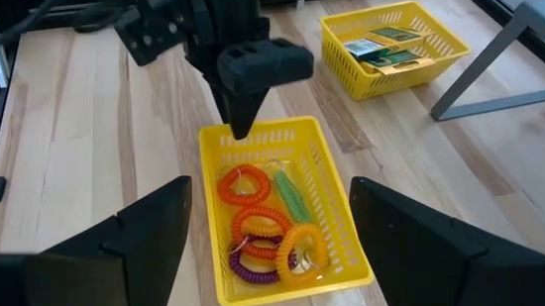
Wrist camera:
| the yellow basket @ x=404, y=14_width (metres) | 0.160 |
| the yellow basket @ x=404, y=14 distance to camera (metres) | 0.442 |
